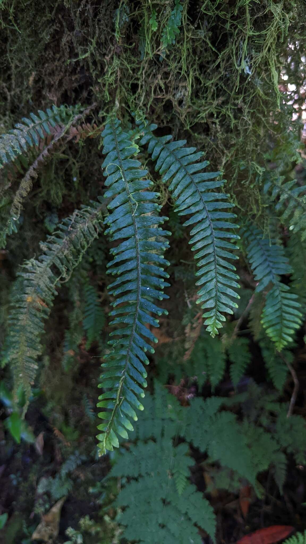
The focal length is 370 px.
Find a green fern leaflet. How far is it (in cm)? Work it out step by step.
Location: (129, 283)
Opposite edges: (110, 449), (118, 123)
Apparent size = √((118 - 110)² + (449 - 123)²) = 326 px
Actual size ≈ 19.0 cm
Distance from the camera = focal length · actual size / apparent size = 370 · 19.0 / 326 = 21.6 cm
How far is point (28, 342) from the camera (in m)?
0.27
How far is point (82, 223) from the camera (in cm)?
28.1
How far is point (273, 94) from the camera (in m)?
0.26
